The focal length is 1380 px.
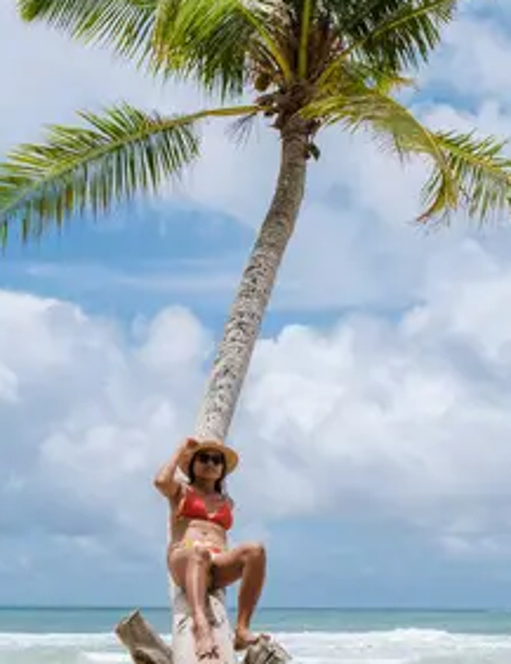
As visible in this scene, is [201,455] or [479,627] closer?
[201,455]

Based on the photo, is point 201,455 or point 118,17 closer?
point 201,455

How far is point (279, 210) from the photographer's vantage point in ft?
32.2

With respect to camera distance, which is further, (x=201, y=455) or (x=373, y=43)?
(x=373, y=43)

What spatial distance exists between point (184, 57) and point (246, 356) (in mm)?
3078

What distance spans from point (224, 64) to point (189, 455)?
486 centimetres

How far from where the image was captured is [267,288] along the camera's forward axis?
9175 mm

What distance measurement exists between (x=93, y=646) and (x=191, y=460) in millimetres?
37700

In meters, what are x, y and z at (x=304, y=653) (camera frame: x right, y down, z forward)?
(1.40, 9.09, 38.82)

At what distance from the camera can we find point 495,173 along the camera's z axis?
11.0m

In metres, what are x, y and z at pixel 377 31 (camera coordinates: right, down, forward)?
(0.99, -2.41, 11.18)

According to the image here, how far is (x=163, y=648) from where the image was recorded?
6.69m

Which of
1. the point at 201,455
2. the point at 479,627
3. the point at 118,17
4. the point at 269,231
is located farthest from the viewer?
the point at 479,627

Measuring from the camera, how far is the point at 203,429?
789 centimetres

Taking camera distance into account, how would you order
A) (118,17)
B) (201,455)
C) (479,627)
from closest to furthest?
1. (201,455)
2. (118,17)
3. (479,627)

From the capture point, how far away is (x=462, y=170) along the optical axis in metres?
11.1

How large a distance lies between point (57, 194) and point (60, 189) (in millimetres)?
44

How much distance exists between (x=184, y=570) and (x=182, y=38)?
499 cm

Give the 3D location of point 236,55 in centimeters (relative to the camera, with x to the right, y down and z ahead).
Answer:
(-14, -211, 1062)

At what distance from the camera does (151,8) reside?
11.3 meters

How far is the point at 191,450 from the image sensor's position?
22.1ft

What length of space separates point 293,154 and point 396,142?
2.56ft

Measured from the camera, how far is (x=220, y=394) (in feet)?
26.9
